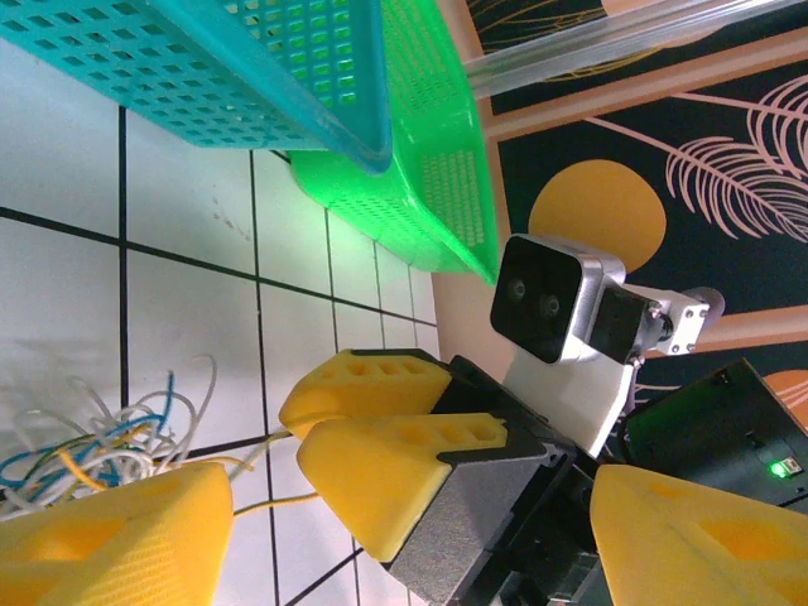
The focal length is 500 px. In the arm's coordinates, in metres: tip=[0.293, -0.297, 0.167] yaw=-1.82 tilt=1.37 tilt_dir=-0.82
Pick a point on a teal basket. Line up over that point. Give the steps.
Teal basket: pixel (275, 75)
Where the gripper would land: left of the image
Offset right in the image ≈ -0.004 m
Offset up in the image ≈ 0.138 m
Image right, in the arm's axes = (cos(yaw), sin(yaw)) = (cos(-1.82), sin(-1.82)) = (-0.247, -0.969)
Image up, in the arm's axes = (-sin(yaw), cos(yaw)) = (0.969, -0.247)
Move = offset right × image right + offset up × image up = -0.004 × (-0.247, -0.969) + 0.138 × (0.969, -0.247) = (0.135, -0.030) m
New position = tip + move = (0.293, -0.297) + (0.135, -0.030) = (0.428, -0.327) m
Length of the move = √(0.135² + (-0.030)²) = 0.138 m
Lined up already (within 0.02 m)? 0.138 ≥ 0.02, so no
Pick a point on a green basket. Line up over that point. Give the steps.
Green basket: pixel (424, 221)
Where the gripper would land: left of the image
Offset right in the image ≈ 0.187 m
Offset up in the image ≈ 0.219 m
Image right, in the arm's axes = (cos(yaw), sin(yaw)) = (cos(-1.82), sin(-1.82)) = (-0.247, -0.969)
Image up, in the arm's axes = (-sin(yaw), cos(yaw)) = (0.969, -0.247)
Move = offset right × image right + offset up × image up = 0.187 × (-0.247, -0.969) + 0.219 × (0.969, -0.247) = (0.166, -0.235) m
New position = tip + move = (0.293, -0.297) + (0.166, -0.235) = (0.459, -0.532) m
Length of the move = √(0.166² + (-0.235)²) = 0.288 m
Lined up already (within 0.02 m)? 0.288 ≥ 0.02, so no
